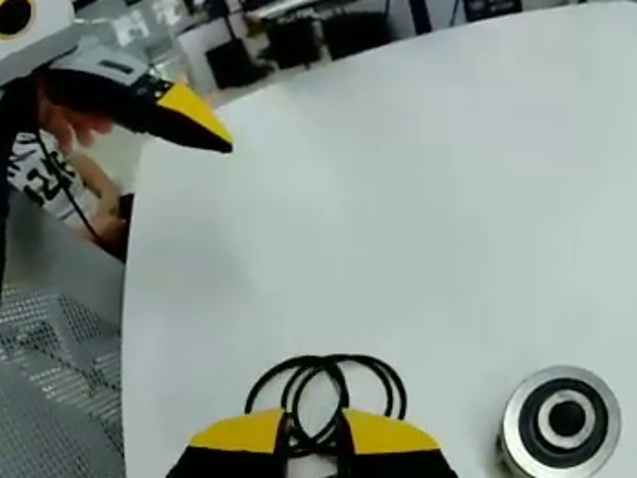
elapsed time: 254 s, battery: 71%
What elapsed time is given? The elapsed time is 254 s.
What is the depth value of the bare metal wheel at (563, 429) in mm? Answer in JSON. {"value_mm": 92}
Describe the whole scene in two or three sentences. A gripper with yellow and black fingers is at a coil of thin black rings or cord on a white table, with a round metal part to the right. Another yellow and black gripper tip reaches in from the upper left. Beyond the table are a mesh chair, part of a seated person and some dark objects in the background.
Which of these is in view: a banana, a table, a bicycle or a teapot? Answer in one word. Table
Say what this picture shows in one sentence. It shows a white table seen from a gripper's camera, with black loops at the gripper's fingers and a round metal part nearby.
